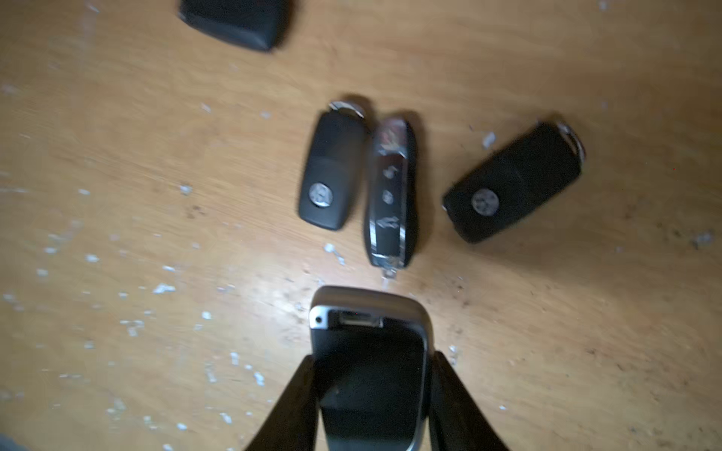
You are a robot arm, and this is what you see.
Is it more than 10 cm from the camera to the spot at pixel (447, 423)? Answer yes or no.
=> no
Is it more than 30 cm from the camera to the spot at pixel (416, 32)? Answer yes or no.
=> no
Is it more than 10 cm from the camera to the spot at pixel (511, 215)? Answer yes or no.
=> yes
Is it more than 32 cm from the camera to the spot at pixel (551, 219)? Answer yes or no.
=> no
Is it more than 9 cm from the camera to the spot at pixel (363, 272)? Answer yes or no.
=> yes
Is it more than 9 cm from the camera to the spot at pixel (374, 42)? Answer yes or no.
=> yes
